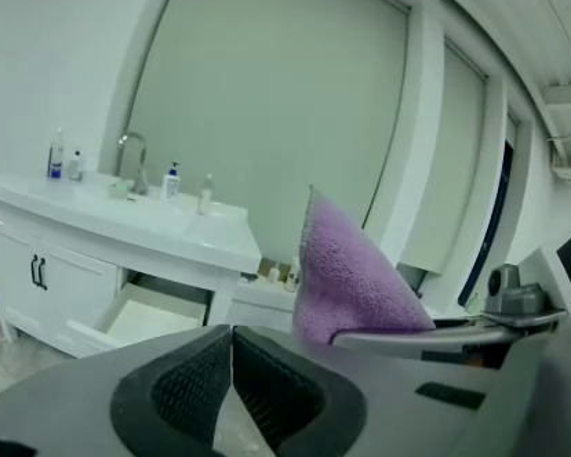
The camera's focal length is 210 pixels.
The spot at (145, 286) or the spot at (93, 140): which one is farther away from the camera? Answer in a sentence. Answer: Of the spot at (145, 286) and the spot at (93, 140), the one with the larger depth is the spot at (93, 140).
Estimate how far from the lens the spot at (284, 247) is. Answer in a sentence. Answer: The z-distance from the camera to the spot at (284, 247) is 125.3cm.
Let me know the depth of the spot at (313, 71). Answer in a sentence. Answer: In this image, the depth of the spot at (313, 71) is roughly 102.5cm.
Quick check: how far is the spot at (284, 247) from the spot at (406, 239)? Answer in a sentence. Answer: The real-world distance between the spot at (284, 247) and the spot at (406, 239) is approximately 75.3cm.
What distance separates the spot at (232, 113) from the camera? Answer in a sentence. Answer: The z-distance from the camera to the spot at (232, 113) is 97.2cm.
